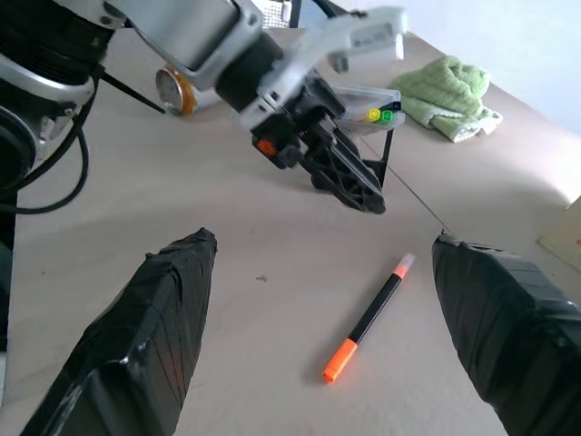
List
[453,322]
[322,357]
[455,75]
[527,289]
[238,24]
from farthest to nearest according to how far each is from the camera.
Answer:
[455,75] > [322,357] > [238,24] > [453,322] > [527,289]

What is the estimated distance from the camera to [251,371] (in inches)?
9.17

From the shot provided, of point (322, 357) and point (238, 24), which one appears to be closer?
point (238, 24)

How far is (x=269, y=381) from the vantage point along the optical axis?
0.230m

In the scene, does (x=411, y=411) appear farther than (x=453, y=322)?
Yes

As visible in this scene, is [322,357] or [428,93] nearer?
[322,357]

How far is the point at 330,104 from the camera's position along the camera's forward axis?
0.779ft

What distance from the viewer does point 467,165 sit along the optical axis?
449mm

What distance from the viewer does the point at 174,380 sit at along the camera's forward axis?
0.069m

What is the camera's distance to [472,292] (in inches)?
3.05

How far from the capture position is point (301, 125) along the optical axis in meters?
0.231

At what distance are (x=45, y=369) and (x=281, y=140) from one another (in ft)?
0.691

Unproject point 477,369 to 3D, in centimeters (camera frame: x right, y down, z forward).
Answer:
(4.0, 3.2, 7.4)

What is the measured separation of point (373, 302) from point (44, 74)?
0.263 meters

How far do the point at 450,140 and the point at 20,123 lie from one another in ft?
1.574

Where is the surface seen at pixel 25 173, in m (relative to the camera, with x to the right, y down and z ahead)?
(-0.169, -0.028, 0.227)

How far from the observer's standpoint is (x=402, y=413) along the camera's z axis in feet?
0.725

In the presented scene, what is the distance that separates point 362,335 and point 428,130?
14.17 inches

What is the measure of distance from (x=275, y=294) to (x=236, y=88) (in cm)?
15.2

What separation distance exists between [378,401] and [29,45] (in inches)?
11.57

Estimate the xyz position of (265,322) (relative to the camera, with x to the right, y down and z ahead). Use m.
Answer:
(-0.015, 0.076, 0.259)

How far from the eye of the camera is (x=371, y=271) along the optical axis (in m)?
0.299

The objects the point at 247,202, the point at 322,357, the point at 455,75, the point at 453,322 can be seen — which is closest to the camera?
the point at 453,322
